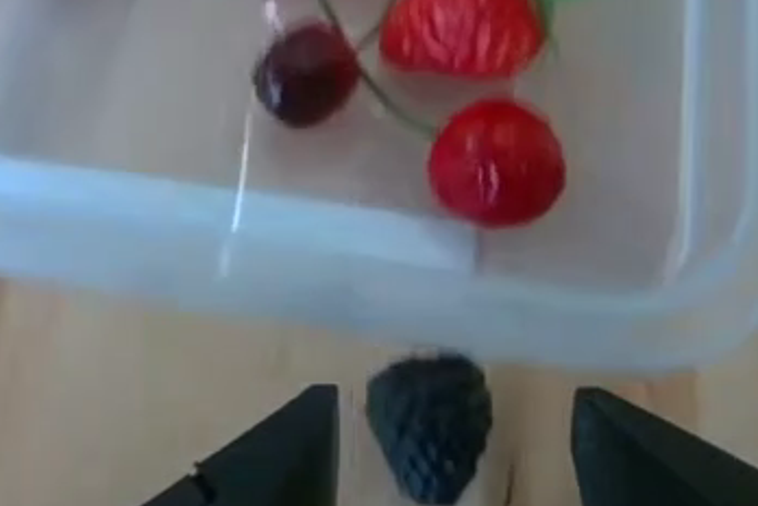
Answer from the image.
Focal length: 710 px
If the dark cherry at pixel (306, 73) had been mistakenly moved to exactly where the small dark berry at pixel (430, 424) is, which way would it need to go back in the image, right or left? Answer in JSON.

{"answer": "left"}

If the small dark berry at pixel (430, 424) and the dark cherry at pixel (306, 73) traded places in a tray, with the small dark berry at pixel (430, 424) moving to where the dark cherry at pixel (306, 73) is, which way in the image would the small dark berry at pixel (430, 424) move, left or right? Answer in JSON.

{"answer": "left"}

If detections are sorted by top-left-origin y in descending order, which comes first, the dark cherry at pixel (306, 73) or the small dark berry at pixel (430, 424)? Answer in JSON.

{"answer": "the small dark berry"}

